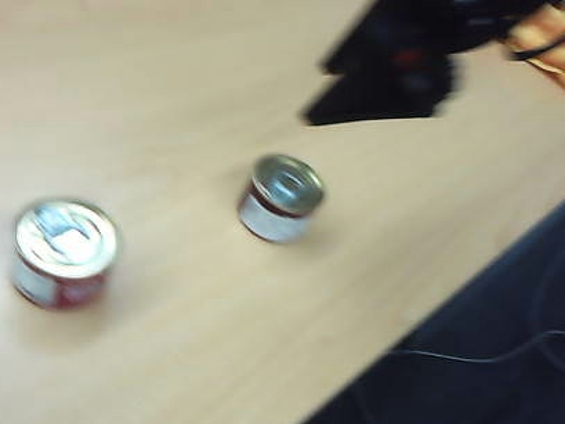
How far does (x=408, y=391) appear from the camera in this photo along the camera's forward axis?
133.8cm

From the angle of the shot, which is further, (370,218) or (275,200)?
(370,218)

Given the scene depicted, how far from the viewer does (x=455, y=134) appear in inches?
25.84

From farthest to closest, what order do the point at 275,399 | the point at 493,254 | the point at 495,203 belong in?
1. the point at 495,203
2. the point at 493,254
3. the point at 275,399

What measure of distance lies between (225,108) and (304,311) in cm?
20.4

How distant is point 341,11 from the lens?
740 millimetres

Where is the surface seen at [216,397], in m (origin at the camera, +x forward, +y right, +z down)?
(0.360, -0.039, 0.108)

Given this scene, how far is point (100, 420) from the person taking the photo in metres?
0.33

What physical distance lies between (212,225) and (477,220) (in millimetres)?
261

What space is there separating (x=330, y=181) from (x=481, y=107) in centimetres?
27.9

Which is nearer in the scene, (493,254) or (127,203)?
(127,203)

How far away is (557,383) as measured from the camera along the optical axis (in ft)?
5.00

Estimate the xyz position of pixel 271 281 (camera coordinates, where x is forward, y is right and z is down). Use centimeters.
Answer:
(43.3, -0.8, 4.8)

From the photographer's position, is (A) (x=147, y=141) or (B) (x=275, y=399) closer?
(B) (x=275, y=399)

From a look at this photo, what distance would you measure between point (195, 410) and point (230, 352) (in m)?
0.04

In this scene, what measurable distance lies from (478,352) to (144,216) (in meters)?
1.25

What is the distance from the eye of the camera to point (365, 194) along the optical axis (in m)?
0.54

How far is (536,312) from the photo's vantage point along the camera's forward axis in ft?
5.46

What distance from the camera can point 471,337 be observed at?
59.70 inches

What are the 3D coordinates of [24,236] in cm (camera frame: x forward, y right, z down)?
(32.8, -13.4, 1.3)

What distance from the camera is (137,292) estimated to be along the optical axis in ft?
1.27

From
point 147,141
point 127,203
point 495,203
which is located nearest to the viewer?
point 127,203

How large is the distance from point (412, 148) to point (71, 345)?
382mm
